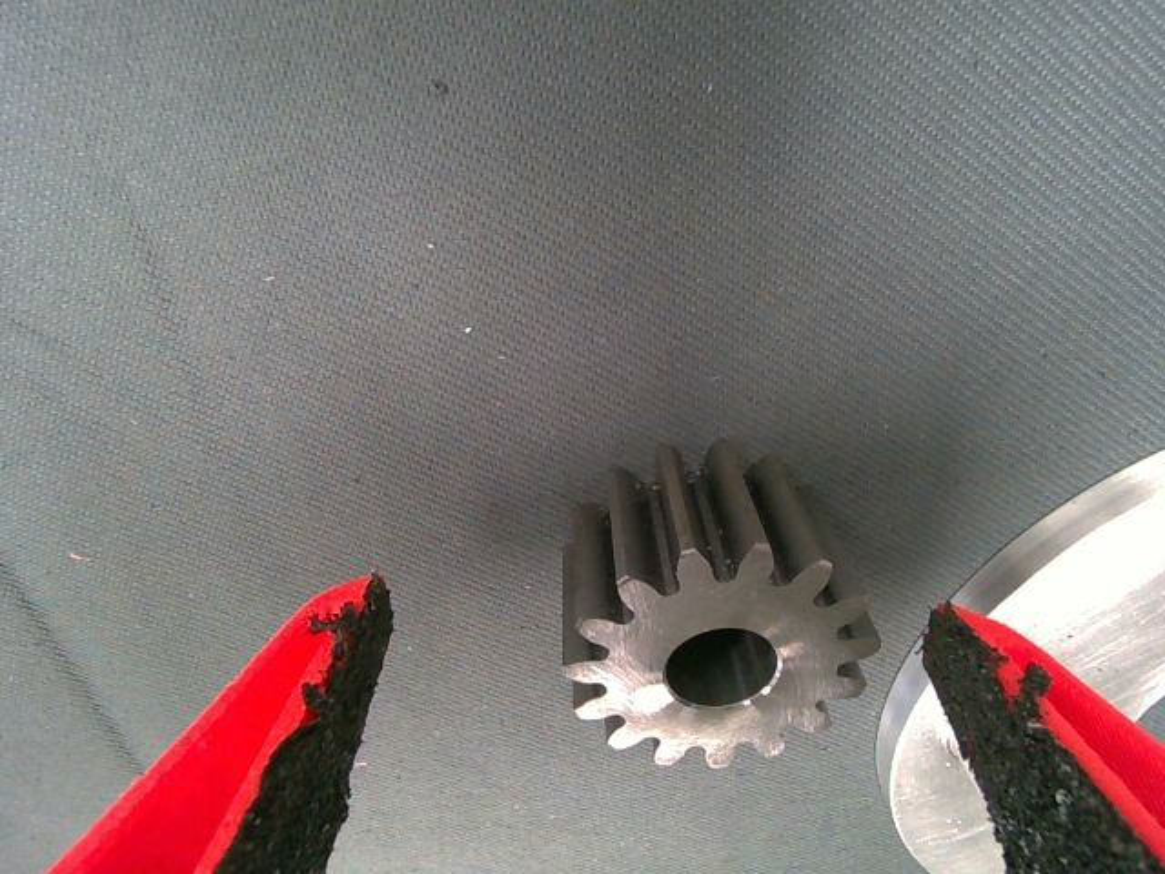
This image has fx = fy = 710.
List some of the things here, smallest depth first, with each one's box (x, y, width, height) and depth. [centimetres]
metal gear: [564, 441, 315, 327], 8.7 cm
silver metal disc: [877, 452, 288, 422], 11.0 cm

